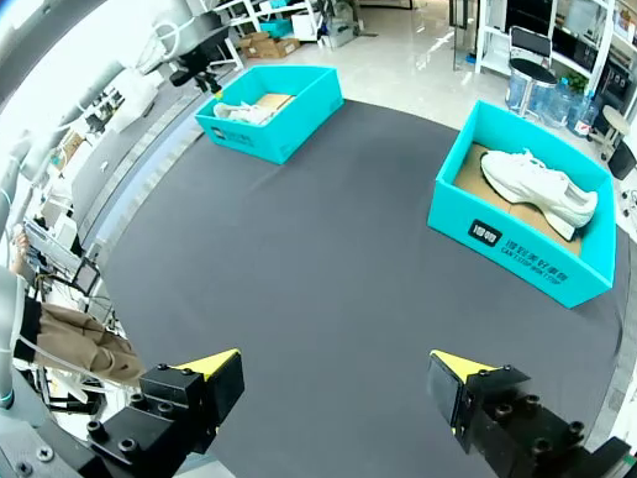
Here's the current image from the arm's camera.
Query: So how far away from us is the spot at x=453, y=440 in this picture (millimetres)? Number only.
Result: 294
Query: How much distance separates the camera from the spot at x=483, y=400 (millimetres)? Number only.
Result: 57
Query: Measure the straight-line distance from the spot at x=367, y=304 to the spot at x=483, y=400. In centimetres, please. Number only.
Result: 40.0
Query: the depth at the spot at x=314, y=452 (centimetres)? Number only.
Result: 34.7
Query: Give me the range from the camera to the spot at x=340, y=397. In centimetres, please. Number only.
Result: 38.7
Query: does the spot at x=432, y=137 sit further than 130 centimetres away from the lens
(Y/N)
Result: N
